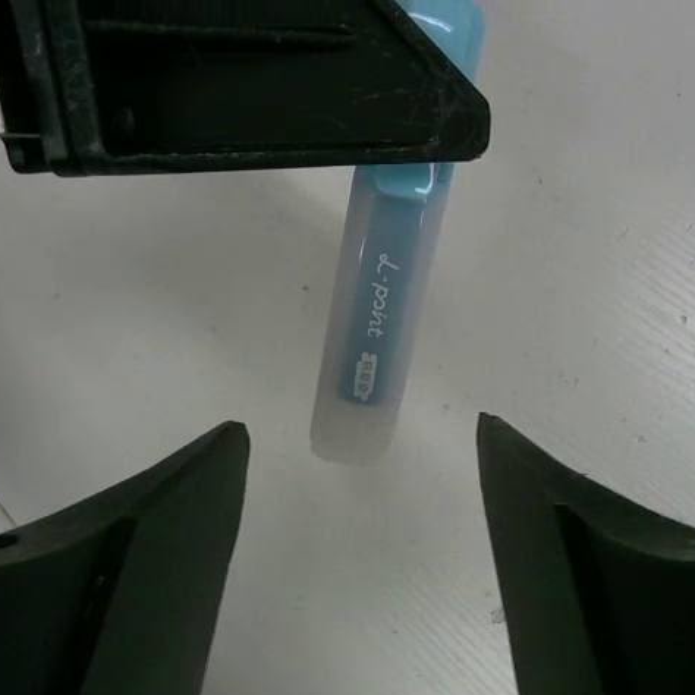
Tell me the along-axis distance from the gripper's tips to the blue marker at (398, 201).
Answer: 34 millimetres
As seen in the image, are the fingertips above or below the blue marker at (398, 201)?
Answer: below
